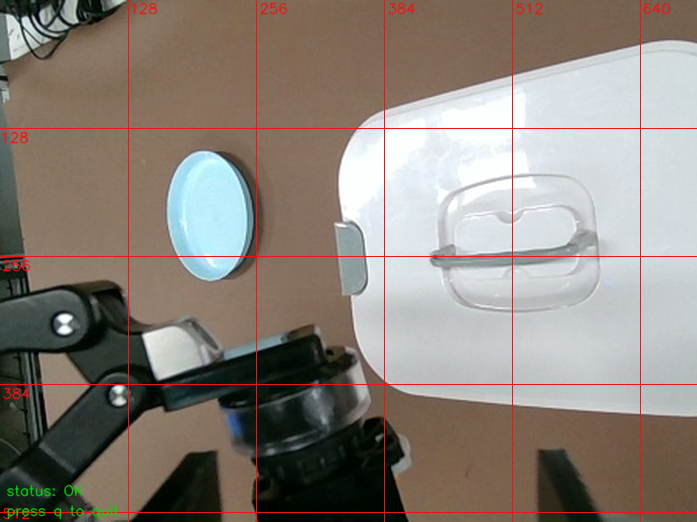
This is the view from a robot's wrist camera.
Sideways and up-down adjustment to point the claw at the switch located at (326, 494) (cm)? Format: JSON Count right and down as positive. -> {"right_cm": -2.7, "down_cm": 5.9}
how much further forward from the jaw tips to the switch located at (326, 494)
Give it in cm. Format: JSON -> {"answer_cm": 9.0}
